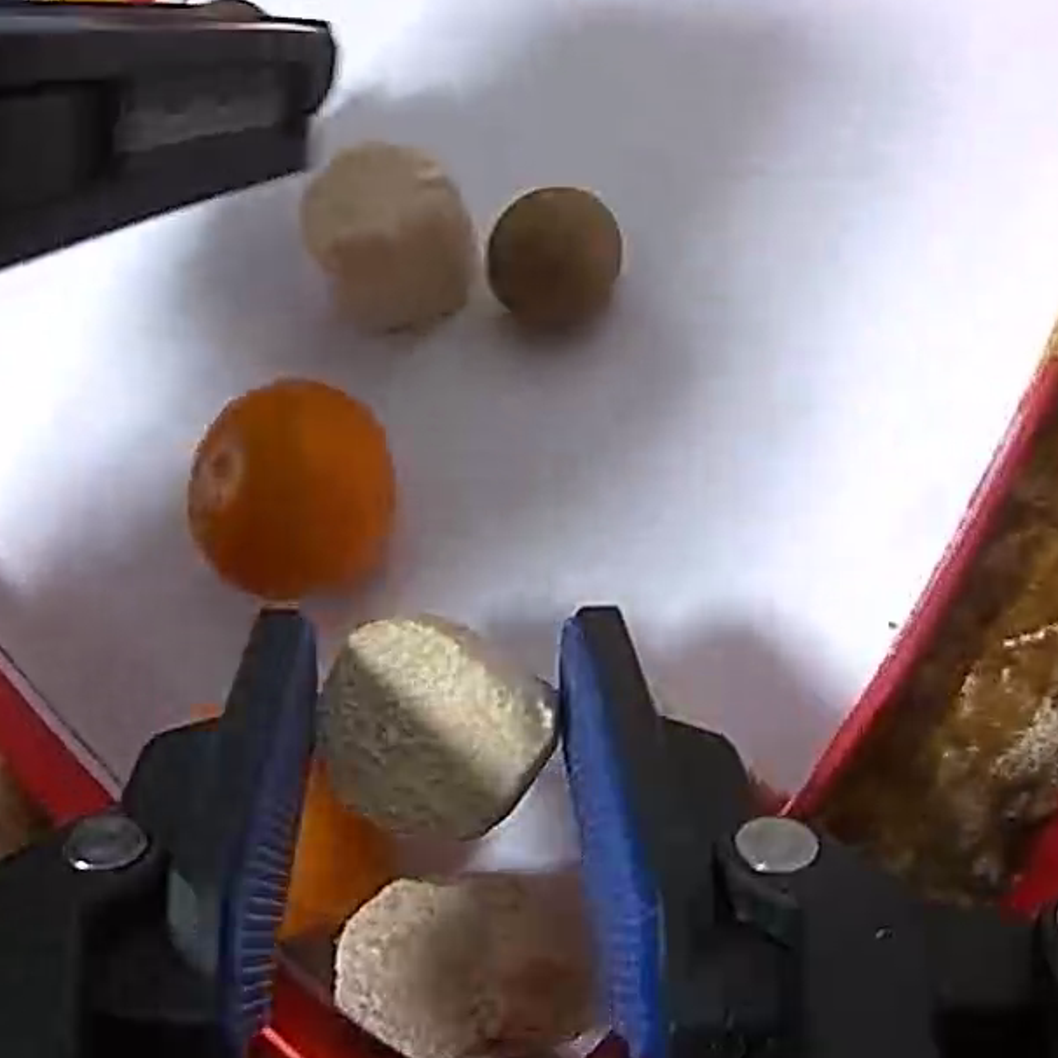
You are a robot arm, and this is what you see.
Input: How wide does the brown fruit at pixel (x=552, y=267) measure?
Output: ~22 mm
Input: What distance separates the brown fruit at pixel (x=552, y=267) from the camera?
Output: ~173 mm
